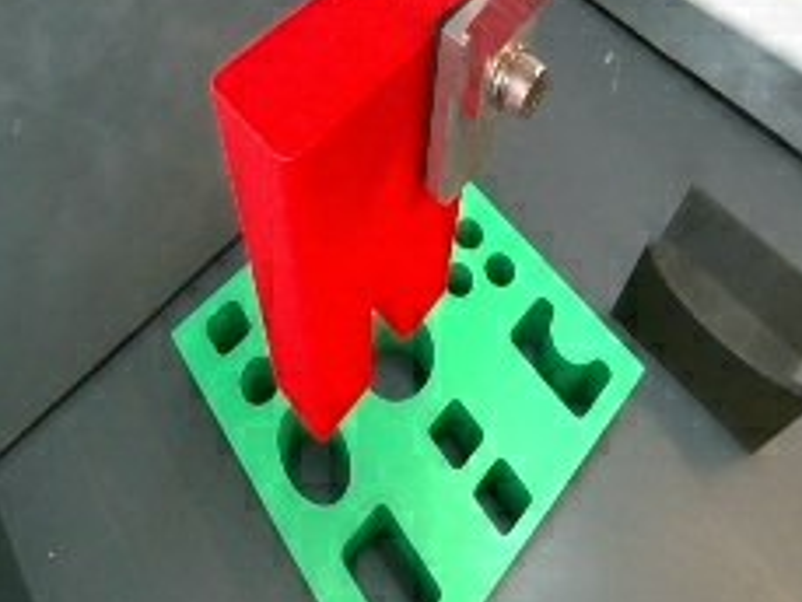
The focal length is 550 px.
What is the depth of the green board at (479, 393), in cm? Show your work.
True size: about 23.5 cm
Edges: (270, 509), (601, 326)
Apparent size = sqrt((601 - 270)^2 + (509 - 326)^2) = 378 px
Depth = focal length * true size / apparent size = 550 * 23.5 / 378 = 34.2 cm
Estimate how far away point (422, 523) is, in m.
0.322
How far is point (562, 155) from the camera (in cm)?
50.6
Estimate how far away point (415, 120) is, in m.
0.132
